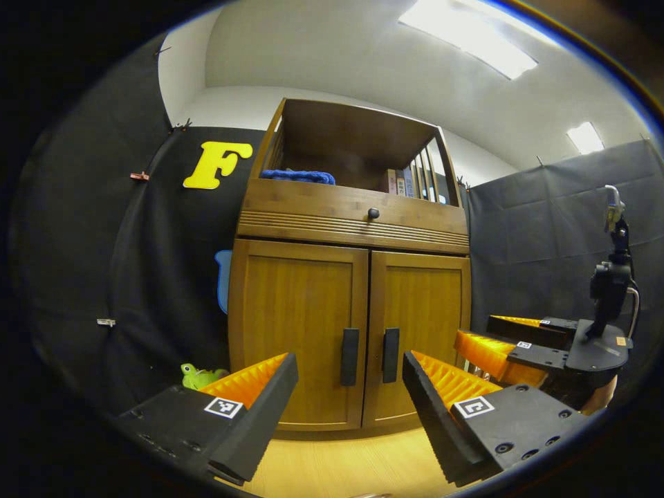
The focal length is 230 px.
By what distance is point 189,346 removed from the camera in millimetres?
688

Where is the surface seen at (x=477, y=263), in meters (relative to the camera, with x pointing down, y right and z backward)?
(0.097, 0.884, -1.139)

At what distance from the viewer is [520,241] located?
90.9 cm

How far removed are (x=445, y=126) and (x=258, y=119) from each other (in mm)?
1946

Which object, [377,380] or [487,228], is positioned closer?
[377,380]

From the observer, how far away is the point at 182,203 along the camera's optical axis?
801 millimetres

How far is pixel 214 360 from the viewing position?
70.9cm

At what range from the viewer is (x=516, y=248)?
3.037 ft

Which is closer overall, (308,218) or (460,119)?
(308,218)

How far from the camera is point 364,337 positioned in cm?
42.6

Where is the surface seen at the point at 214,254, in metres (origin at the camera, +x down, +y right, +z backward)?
(0.022, -0.477, -0.806)

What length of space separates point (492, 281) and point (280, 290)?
118.8 cm

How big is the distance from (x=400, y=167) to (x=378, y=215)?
0.632m

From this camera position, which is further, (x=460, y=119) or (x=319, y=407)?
(x=460, y=119)

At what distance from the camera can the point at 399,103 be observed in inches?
68.57

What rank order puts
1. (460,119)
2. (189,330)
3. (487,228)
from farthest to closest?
(460,119) → (487,228) → (189,330)

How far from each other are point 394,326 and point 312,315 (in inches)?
7.17

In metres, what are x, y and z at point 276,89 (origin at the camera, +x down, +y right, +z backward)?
(-1.748, -0.575, -1.568)

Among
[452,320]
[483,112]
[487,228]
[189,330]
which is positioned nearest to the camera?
[452,320]

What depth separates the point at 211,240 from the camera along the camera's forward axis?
0.813 metres

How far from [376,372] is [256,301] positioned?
1.030 feet

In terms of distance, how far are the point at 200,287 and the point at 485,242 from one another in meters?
1.523

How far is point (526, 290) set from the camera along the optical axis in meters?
0.812
